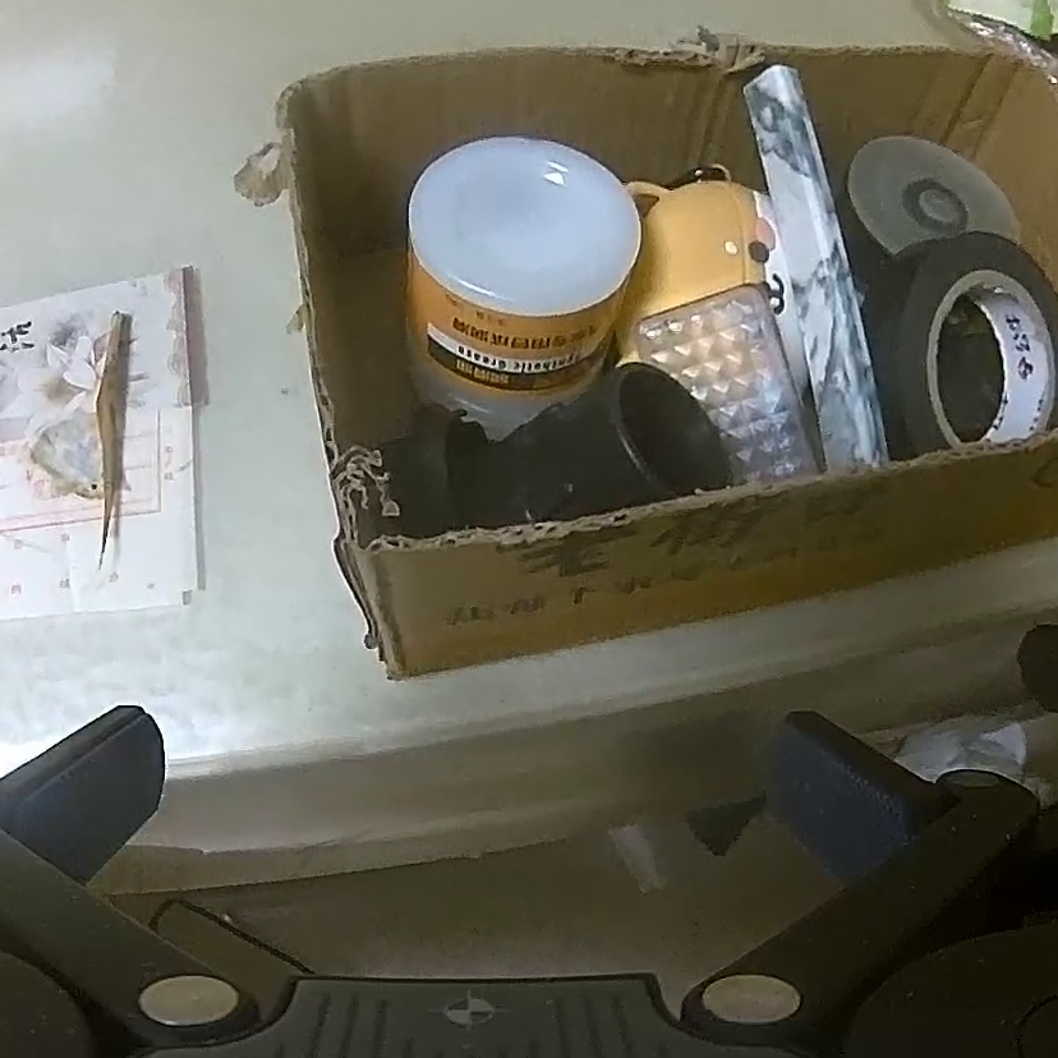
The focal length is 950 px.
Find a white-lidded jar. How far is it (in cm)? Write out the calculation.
Location: (521, 229)
Opposite edges: (407, 285), (622, 289)
Apparent span = sqrt((622 - 407)**2 + (289 - 285)**2) = 215 px
Actual span ~ 4.7 cm
Distance from the camera = focal length * actual span / apparent span = 950 * 4.7 / 215 = 20.8 cm
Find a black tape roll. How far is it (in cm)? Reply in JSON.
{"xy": [961, 275], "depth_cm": 20.9}
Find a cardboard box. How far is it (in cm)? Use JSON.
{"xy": [464, 598], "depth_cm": 18.3}
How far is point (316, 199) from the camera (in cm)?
23.1
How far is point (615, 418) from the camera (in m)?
0.18
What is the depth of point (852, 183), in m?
0.25
